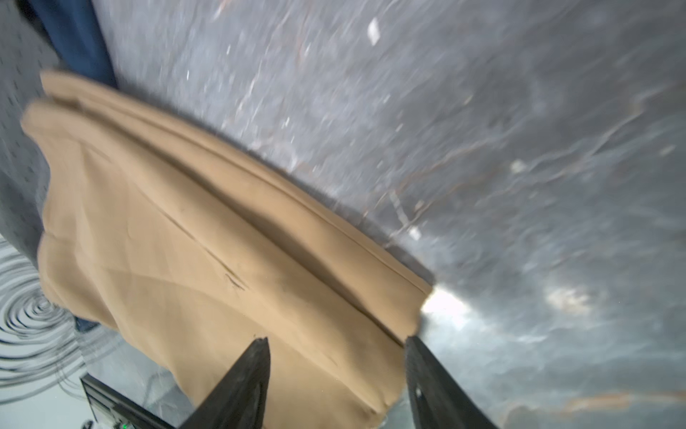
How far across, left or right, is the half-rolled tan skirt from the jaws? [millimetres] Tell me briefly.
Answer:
Something like 119 mm to the left.
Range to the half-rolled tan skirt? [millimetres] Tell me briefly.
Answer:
Depth: 192 mm.
